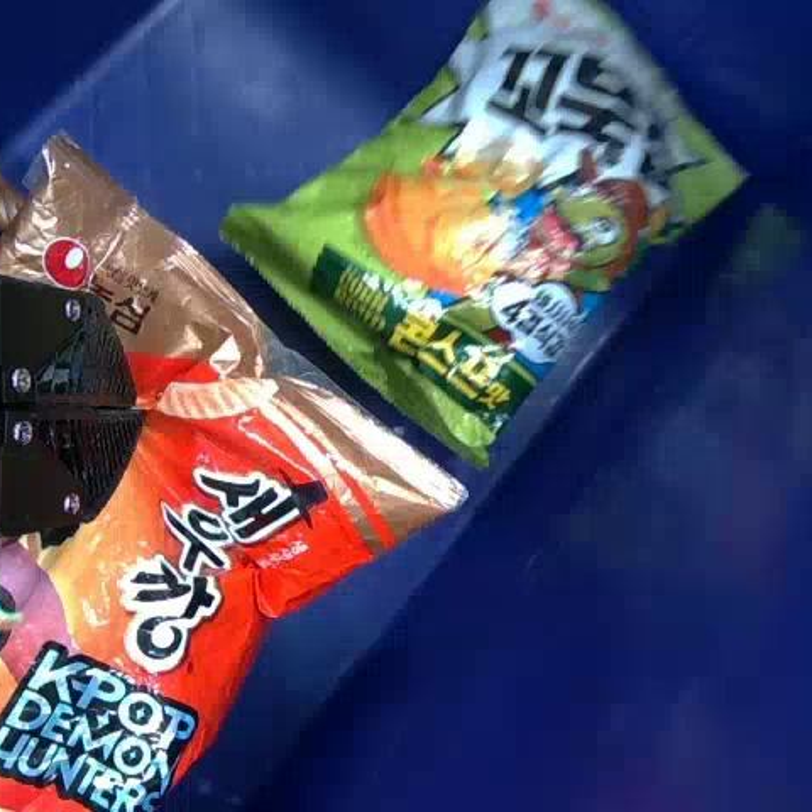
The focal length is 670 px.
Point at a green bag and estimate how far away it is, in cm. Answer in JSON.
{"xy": [457, 249], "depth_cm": 32.2}
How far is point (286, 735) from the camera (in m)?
0.336
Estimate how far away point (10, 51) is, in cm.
30.9
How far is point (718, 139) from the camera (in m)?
0.346
